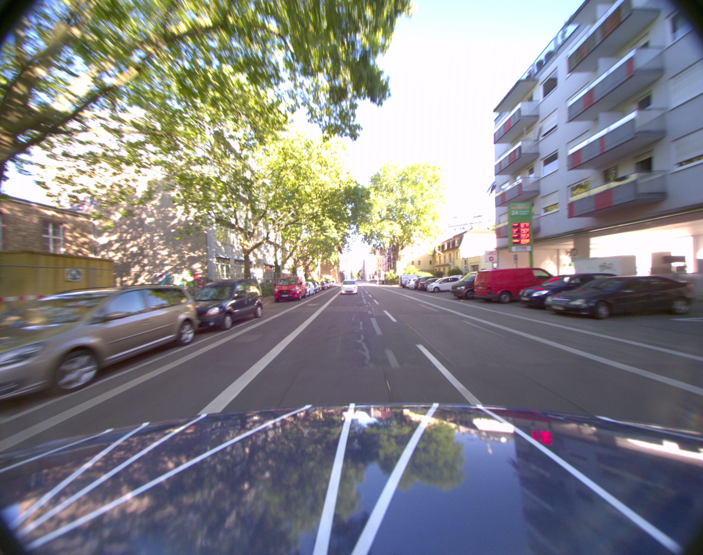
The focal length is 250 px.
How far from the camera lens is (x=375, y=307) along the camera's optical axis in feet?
44.6

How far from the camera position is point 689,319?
8135mm

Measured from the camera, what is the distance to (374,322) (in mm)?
9007

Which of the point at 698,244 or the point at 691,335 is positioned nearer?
the point at 691,335

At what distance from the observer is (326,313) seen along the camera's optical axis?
39.3 feet

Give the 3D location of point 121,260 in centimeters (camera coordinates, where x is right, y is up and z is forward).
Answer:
(-2154, 183, 2297)

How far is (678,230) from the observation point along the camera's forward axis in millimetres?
14201

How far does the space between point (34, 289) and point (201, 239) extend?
14843 millimetres

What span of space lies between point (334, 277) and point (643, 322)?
200 feet

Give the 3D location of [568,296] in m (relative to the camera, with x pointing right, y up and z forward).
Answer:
(8.12, -0.60, 9.31)

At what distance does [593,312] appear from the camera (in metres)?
8.27

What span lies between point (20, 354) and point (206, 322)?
4325 mm

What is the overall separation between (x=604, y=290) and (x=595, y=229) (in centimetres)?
777

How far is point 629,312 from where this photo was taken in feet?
27.6

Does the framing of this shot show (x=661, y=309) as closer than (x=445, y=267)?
Yes

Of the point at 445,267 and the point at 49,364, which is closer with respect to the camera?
the point at 49,364

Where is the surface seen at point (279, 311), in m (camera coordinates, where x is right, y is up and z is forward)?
(-4.15, -1.76, 13.95)

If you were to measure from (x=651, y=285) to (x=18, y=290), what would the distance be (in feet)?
72.2

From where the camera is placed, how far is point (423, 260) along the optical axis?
2820 inches

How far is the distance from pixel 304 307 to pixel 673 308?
618 inches

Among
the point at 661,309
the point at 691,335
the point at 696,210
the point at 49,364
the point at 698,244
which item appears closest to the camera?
the point at 49,364

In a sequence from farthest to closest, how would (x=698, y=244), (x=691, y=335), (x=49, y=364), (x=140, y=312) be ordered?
(x=698, y=244) > (x=691, y=335) > (x=140, y=312) > (x=49, y=364)

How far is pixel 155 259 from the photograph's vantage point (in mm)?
22974
